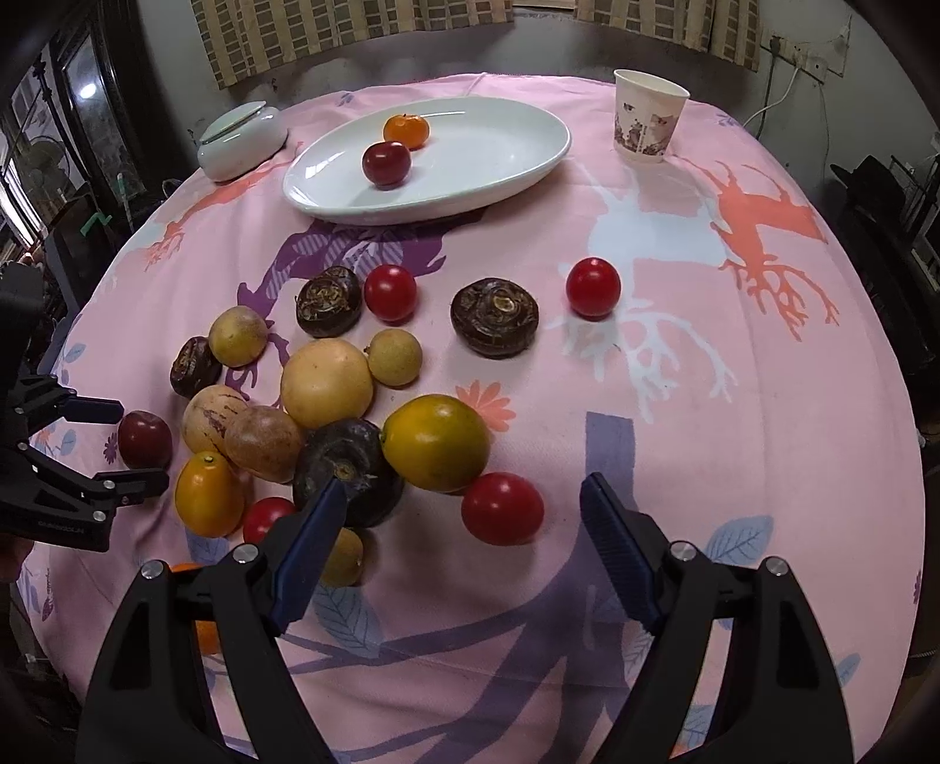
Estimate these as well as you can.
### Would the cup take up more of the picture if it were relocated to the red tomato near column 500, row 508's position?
yes

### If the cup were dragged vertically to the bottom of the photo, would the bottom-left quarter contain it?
no

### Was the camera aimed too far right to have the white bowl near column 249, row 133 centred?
yes

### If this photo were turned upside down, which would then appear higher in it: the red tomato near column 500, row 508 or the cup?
the red tomato

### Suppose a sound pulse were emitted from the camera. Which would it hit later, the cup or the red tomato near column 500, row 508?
the cup

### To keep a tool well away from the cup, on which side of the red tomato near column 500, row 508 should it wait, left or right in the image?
left

